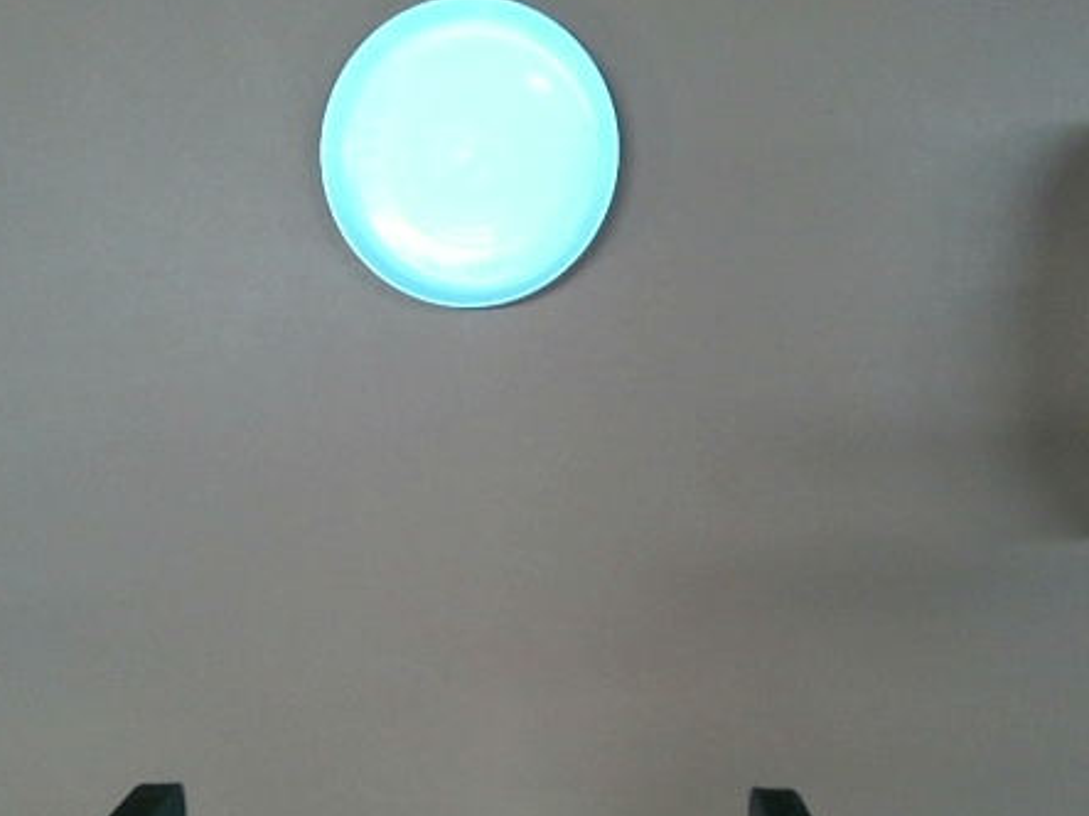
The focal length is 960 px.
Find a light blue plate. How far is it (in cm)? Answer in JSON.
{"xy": [473, 146], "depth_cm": 59.4}
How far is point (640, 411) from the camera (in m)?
0.618
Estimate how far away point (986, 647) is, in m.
0.625
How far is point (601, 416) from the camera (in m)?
0.621
